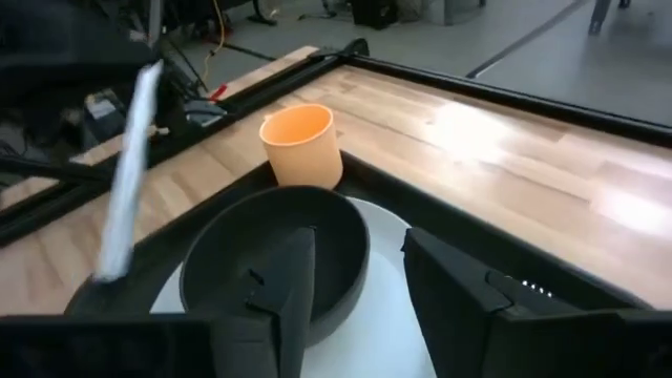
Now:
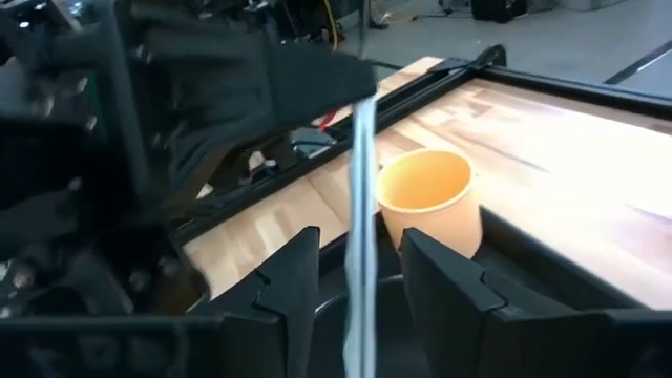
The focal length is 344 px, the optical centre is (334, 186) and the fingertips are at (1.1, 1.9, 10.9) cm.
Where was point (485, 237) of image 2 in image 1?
[347, 172]
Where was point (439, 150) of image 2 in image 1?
[308, 106]
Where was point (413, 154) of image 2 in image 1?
[289, 109]
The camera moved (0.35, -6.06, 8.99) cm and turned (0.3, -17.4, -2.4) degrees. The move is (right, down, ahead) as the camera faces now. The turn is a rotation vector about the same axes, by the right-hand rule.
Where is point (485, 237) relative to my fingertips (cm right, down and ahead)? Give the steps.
Match in image 1: (347, 172)
Lens distortion: small
Without the rotation = (347, 172) rotated by (-0.3, 17.4, 2.4) degrees = (457, 176)
Parallax in y = 176 - 237 = -61 px
Pixels from centre = 176 - 186 = -10 px
Depth = (focal length × move down - pixels from centre × move ahead) / parallax = (344 × (-6.06) - (-10) × 8.99) / (-61) = (-2084.64 - (-89.9)) / (-61) = -1994.74 / (-61) = 32.7 cm
Right of the camera ≈ 14.5 cm
Down from the camera ≈ 4.9 cm
Offset = (right, down, depth) - fingertips = (14.5, 4.9, 32.7) - (1.1, 1.9, 10.9) = (13.4, 3.0, 21.8) cm
Between the fingers? no
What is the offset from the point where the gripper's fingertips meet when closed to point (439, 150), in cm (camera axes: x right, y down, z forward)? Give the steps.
Match in image 1: (308, 106)
Lens distortion: small
Without the rotation = (308, 106) rotated by (-0.3, 17.4, 2.4) degrees = (417, 107)
Parallax in y = 107 - 150 = -43 px
Pixels from centre = 107 - 186 = -79 px
Depth = (focal length × move down - pixels from centre × move ahead) / parallax = (344 × (-6.06) - (-79) × 8.99) / (-43) = (-2084.64 - (-710.21)) / (-43) = -1374.43 / (-43) = 32.0 cm
Right of the camera = (x - centre x) × depth / focal length = (439 - 334) × 32.0 / 344 = 9.8 cm
Down from the camera = (y - centre y) × depth / focal length = (150 - 186) × 32.0 / 344 = -3.3 cm
Offset = (right, down, depth) - fingertips = (9.8, -3.3, 32.0) - (1.1, 1.9, 10.9) = (8.7, -5.2, 21.1) cm
Between the fingers? no
